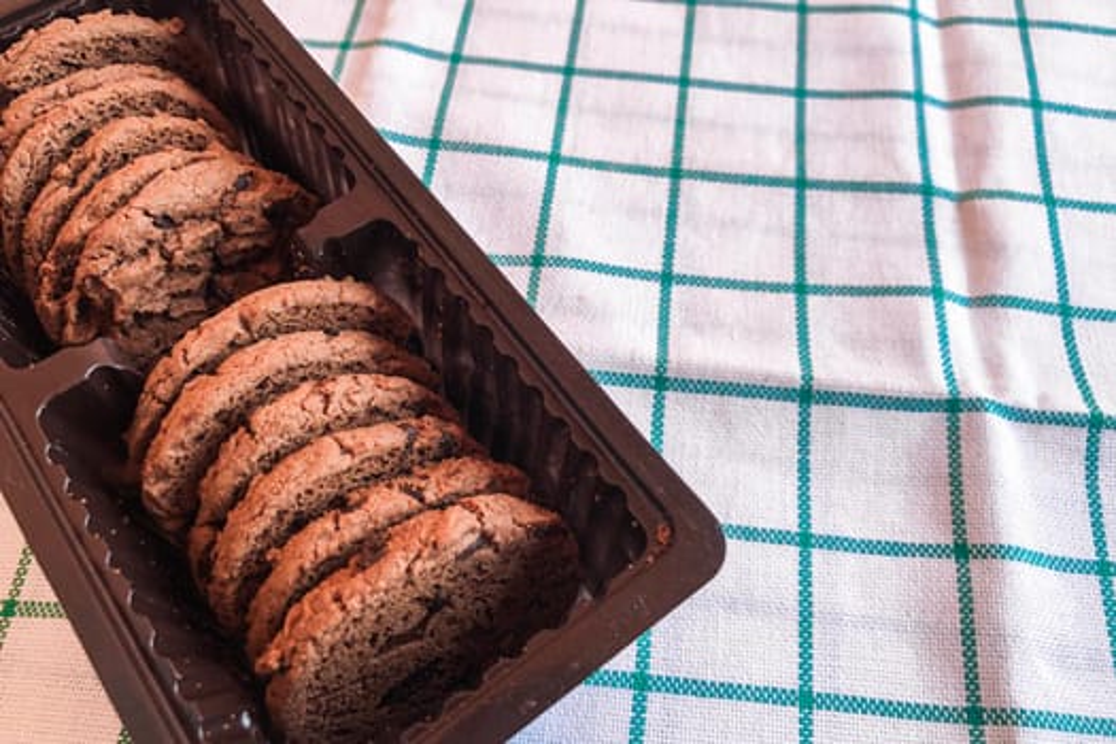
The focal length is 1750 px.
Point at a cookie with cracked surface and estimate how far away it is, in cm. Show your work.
Pixel: (243, 398)
Edges: (143, 475), (370, 334)
Apparent size = √((370 - 143)² + (475 - 334)²) = 267 px
Physical size ≈ 5.2 cm
Depth = focal length × physical size / apparent size = 1750 × 5.2 / 267 = 34.1 cm
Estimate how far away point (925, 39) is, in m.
0.49
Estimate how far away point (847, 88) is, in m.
0.48
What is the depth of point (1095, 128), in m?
0.47
